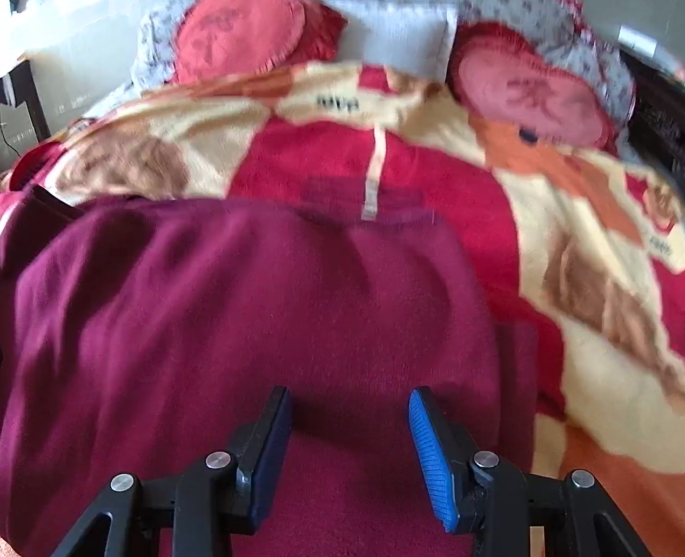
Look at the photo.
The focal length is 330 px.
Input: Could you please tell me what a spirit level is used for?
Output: A spirit level is used to check whether a surface is perfectly horizontal or vertical.
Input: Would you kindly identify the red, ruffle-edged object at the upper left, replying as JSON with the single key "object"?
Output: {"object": "pillow"}
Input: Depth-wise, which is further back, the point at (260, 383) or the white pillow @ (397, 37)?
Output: The white pillow @ (397, 37)
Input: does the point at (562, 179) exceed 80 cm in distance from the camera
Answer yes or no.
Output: No
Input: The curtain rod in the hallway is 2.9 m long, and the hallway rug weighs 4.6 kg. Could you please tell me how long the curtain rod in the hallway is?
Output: The curtain rod in the hallway is 2.9 m long.
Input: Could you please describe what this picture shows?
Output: A two-fingered black gripper with blue pads is held over a maroon garment or cloth spread on a colourful patterned blanket, with red, white and floral pillows behind it.
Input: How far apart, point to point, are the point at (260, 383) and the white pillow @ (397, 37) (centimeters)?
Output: Approx. 67.1 cm
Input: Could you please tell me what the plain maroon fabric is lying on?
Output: On a colourful patterned blanket
